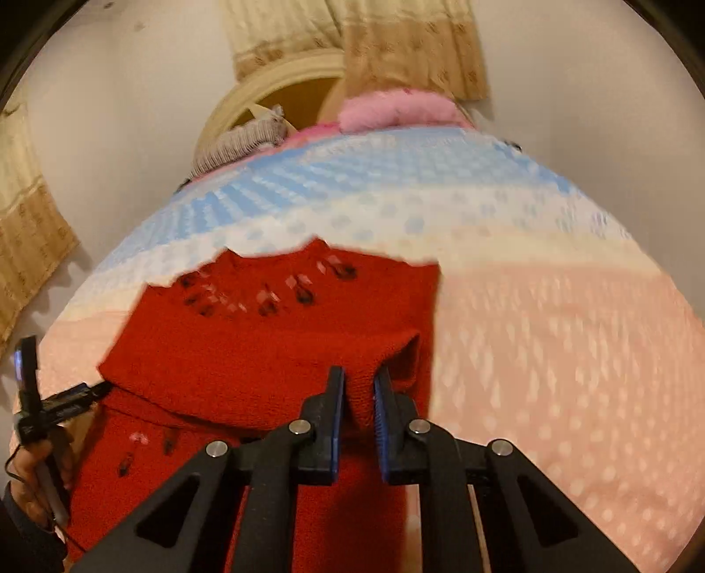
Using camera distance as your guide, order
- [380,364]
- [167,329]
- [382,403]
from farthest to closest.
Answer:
[167,329]
[380,364]
[382,403]

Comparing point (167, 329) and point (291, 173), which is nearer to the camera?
point (167, 329)

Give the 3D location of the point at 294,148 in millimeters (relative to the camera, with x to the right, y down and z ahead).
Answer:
(-258, -662, 1002)

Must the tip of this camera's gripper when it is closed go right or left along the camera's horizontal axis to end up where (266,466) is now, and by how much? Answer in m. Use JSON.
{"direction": "left", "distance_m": 0.024}

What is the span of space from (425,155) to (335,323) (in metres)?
0.55

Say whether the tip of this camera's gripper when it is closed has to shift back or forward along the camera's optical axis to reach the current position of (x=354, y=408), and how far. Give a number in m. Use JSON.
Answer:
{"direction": "back", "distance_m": 0.020}

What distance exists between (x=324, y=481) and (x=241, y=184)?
0.86 meters

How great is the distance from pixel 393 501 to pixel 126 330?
15.28 inches

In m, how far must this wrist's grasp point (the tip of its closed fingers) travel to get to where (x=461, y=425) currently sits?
0.08

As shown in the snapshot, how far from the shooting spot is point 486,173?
0.44 meters

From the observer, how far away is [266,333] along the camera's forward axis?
235 mm

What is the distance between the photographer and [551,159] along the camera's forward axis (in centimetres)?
130.4

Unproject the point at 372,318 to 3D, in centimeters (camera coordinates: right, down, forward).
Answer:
(1.5, 1.2, 22.4)

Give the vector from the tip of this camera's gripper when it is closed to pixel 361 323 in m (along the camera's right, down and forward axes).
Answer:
(0.005, -0.021, 0.094)

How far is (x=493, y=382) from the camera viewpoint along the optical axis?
164 mm

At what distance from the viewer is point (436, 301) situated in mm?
236

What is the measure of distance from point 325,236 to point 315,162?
47.4 cm

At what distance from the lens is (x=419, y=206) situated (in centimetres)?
36.5

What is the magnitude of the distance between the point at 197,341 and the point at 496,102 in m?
1.89

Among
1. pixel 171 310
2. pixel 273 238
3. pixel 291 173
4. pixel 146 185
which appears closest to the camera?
pixel 171 310

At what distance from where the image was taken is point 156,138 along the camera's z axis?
56.16 inches

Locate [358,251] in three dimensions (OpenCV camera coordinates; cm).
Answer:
(0.4, -5.9, 30.5)

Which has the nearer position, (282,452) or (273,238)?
(282,452)

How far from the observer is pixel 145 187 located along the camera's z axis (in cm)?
161.0

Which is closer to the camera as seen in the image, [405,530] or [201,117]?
[405,530]

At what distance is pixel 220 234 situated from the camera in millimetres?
456

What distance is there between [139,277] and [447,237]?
578 millimetres
